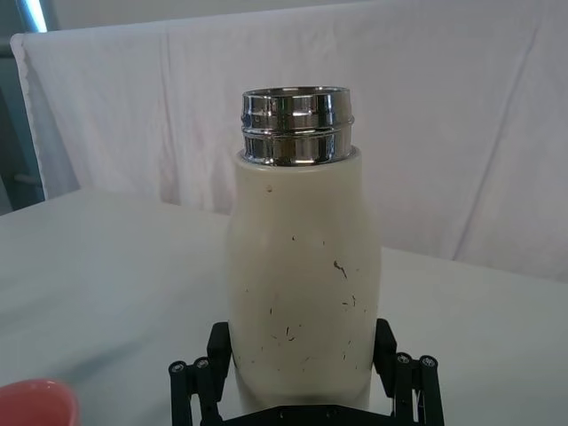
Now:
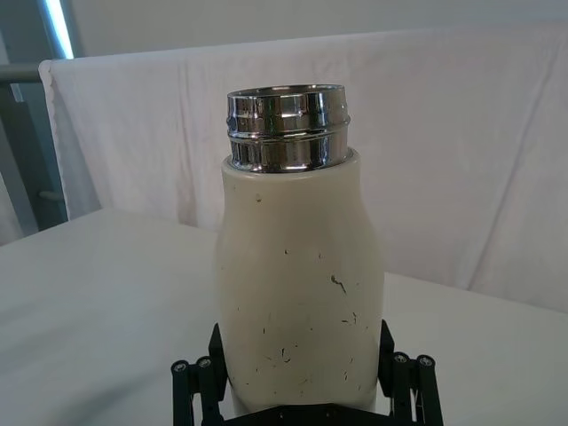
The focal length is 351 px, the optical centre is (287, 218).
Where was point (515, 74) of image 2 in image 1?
[499, 43]
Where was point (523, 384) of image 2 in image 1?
[504, 343]
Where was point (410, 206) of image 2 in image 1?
[395, 179]
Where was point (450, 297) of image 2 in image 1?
[434, 267]
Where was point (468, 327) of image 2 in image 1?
[452, 294]
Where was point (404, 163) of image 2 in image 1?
[389, 136]
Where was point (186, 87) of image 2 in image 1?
[168, 60]
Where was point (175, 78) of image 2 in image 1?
[156, 51]
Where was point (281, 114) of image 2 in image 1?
moved
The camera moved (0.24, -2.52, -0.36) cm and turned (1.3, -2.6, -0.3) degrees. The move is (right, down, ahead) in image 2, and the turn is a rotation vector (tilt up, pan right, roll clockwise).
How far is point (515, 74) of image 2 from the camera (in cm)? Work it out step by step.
In image 1: (499, 43)
Lens distortion: small
With the camera's turn undone = (499, 43) rotated by (-1.3, 2.6, 0.3) degrees = (520, 49)
Shift in y = 49 - 74 = -25 px
Pixels from centre = 49 - 218 = -169 px
Depth = (focal length * move down - pixels from centre * move ahead) / shift = (351 * (-2.52) - (-169) * (-0.36)) / (-25) = (-884.52 - 60.84) / (-25) = -945.36 / (-25) = 37.8 cm
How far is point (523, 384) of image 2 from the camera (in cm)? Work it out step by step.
In image 1: (504, 343)
Lens distortion: small
With the camera's turn undone = (504, 343) rotated by (-1.3, 2.6, 0.3) degrees = (528, 357)
Shift in y = 357 - 384 = -27 px
Pixels from centre = 357 - 218 = 139 px
Depth = (focal length * move down - pixels from centre * move ahead) / shift = (351 * (-2.52) - 139 * (-0.36)) / (-27) = (-884.52 - (-50.04)) / (-27) = -834.48 / (-27) = 30.9 cm
